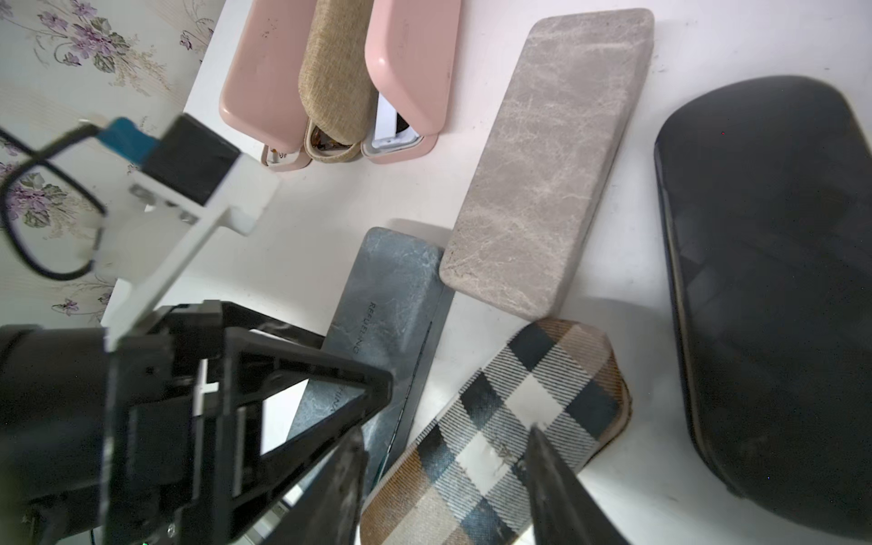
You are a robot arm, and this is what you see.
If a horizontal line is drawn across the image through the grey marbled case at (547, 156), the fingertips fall below it.
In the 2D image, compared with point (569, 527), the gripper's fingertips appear higher.
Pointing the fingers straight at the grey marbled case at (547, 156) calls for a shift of 5.7 cm to the right and 6.7 cm up.
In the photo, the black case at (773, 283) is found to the right of the gripper.
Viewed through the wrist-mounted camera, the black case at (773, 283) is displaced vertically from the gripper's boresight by 3.6 cm up.
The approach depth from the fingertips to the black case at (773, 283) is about 3.3 cm.
